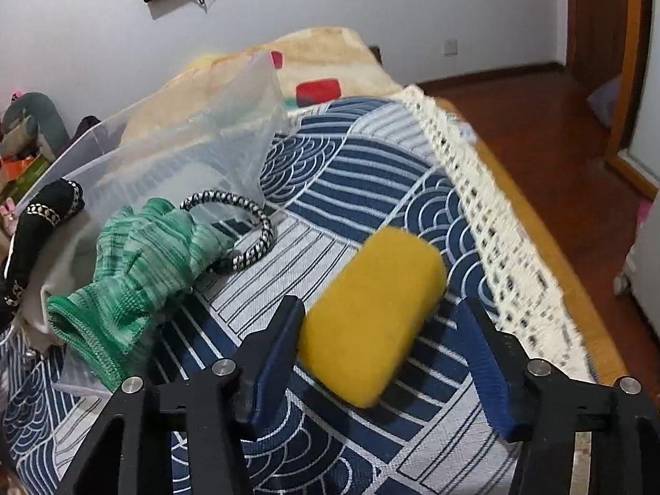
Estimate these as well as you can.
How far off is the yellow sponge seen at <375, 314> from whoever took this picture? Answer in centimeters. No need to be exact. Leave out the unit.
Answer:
11
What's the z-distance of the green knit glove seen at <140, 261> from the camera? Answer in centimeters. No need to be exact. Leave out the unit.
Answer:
12
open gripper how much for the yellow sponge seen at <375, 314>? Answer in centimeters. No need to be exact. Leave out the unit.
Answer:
4
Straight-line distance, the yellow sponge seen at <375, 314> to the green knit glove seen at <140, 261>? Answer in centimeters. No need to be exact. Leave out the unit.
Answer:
11
